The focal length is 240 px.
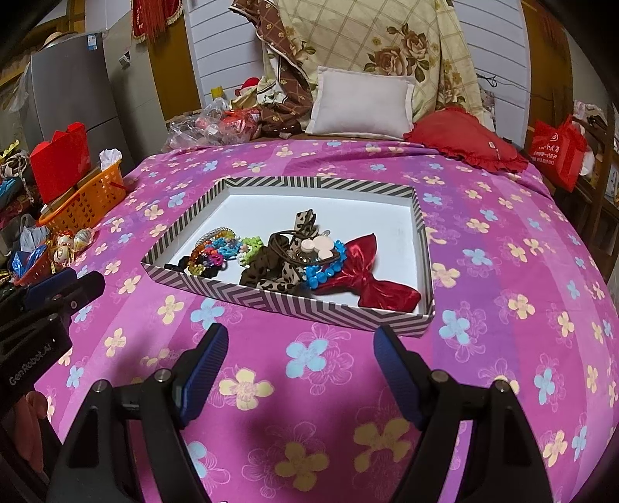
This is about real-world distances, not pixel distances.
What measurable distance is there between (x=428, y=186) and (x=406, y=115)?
0.546 meters

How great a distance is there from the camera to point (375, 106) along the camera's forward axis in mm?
708

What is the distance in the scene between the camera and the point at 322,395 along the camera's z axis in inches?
6.50

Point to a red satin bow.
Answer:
[368, 281]

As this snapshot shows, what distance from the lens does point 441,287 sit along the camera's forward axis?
22.2 cm

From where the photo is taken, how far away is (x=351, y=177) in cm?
42.6

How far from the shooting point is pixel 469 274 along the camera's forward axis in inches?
8.93

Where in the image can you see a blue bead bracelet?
(323, 271)

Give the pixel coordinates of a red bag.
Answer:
[557,151]

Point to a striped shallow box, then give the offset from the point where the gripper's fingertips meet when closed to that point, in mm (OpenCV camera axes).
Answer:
(271, 300), offset (-25, -5, 77)

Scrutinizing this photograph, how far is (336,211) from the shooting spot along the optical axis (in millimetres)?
338

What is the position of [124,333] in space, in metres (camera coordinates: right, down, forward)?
(-0.211, 0.083, 0.222)

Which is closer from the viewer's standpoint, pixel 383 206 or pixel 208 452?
pixel 208 452

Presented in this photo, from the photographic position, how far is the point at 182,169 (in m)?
0.628

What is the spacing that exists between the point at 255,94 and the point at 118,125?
939mm

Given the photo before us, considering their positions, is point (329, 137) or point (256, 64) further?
point (256, 64)

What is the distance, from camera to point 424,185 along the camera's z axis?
1.266 ft

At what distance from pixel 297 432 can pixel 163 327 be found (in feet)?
0.586

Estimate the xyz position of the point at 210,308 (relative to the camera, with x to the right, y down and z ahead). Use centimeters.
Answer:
(-9.5, 4.7, 24.0)

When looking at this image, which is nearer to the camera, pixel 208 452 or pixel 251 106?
pixel 208 452

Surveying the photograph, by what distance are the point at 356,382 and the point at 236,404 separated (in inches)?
3.91
